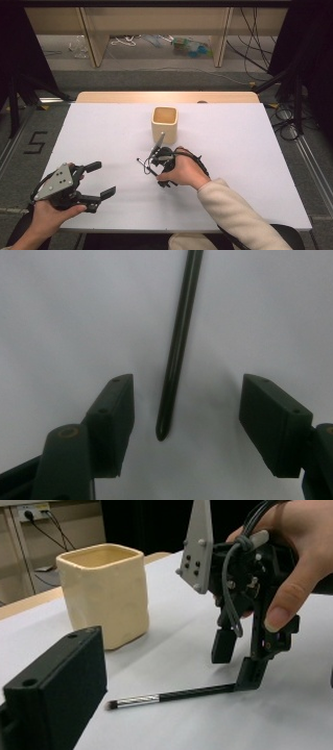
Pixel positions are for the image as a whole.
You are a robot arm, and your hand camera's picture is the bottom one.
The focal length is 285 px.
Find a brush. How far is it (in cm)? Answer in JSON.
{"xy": [173, 694], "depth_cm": 28.5}
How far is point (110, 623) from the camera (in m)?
0.330
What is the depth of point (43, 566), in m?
1.658
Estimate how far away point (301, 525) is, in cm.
22.3
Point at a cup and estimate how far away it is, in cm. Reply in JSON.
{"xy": [105, 601], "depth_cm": 31.4}
